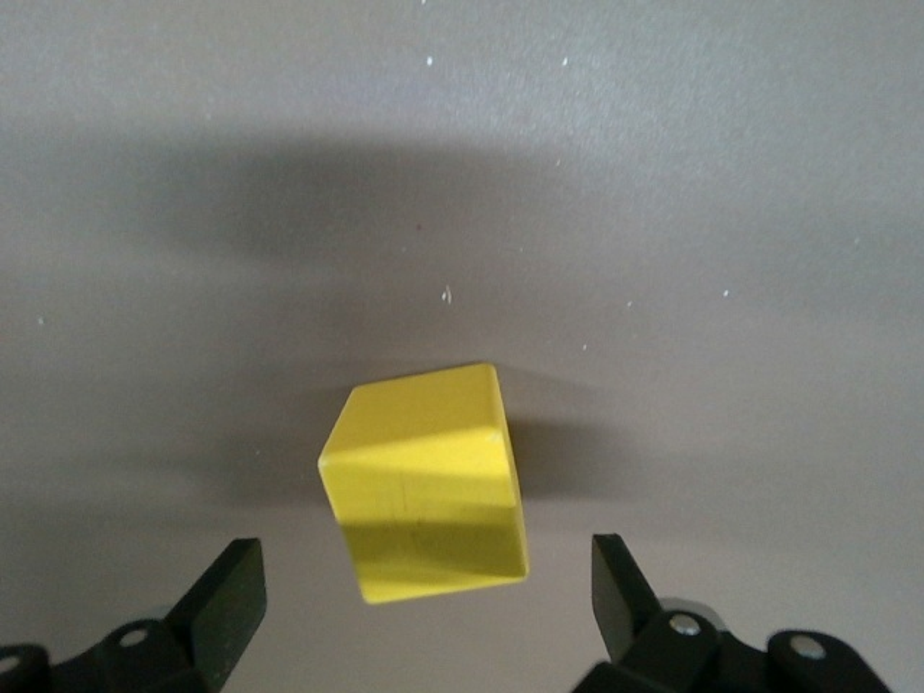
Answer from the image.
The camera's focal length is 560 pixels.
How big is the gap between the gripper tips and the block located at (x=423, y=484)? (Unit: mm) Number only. 33
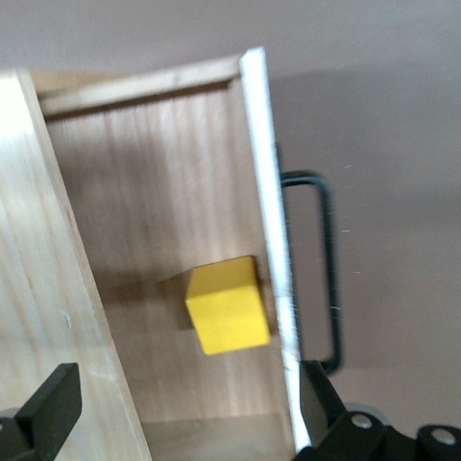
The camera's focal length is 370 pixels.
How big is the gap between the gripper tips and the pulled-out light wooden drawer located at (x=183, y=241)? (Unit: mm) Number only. 132
